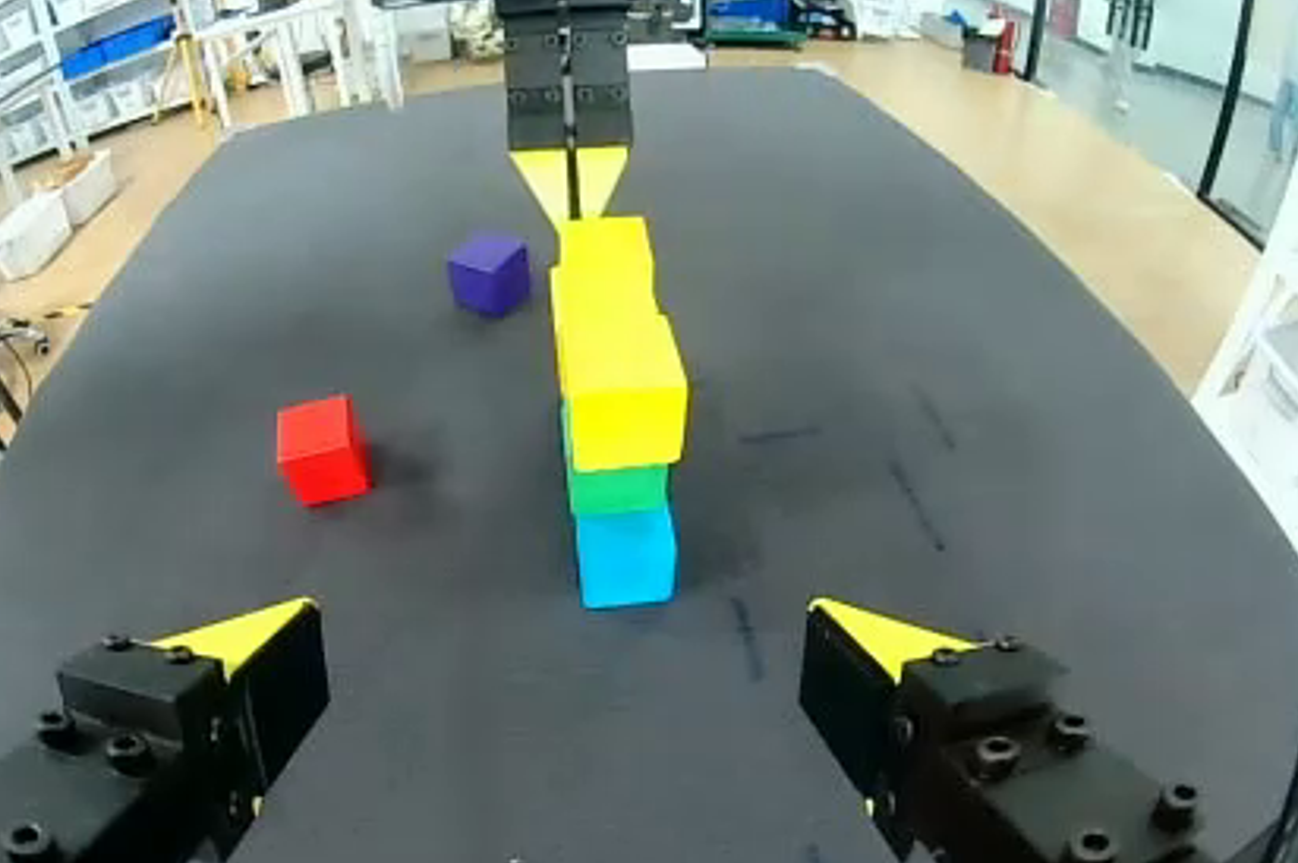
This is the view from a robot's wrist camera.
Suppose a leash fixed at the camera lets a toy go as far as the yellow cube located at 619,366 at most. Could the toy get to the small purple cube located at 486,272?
no
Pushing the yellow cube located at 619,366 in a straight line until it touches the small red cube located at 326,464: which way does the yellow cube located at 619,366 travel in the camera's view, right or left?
left
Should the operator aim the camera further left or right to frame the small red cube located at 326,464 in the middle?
left
